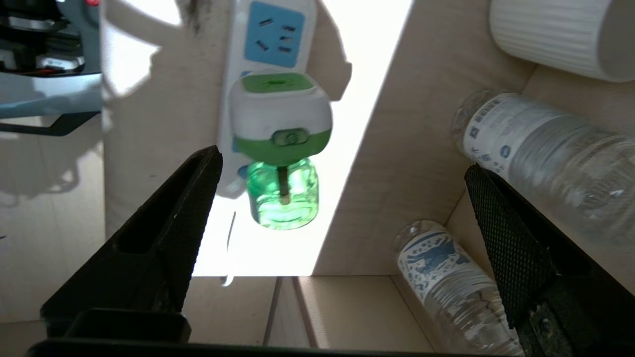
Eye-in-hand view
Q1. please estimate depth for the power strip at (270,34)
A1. Looks like 21.2 cm.

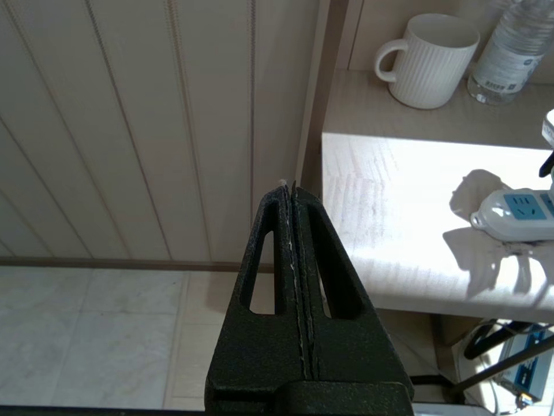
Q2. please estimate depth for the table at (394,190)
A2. Looks like 44.2 cm.

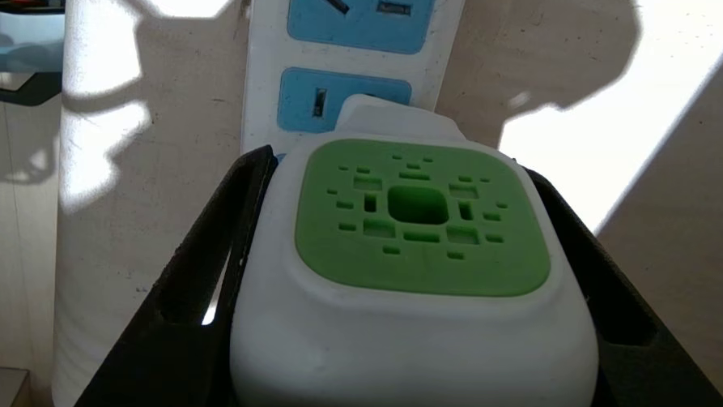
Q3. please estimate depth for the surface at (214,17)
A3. Looks like 15.1 cm.

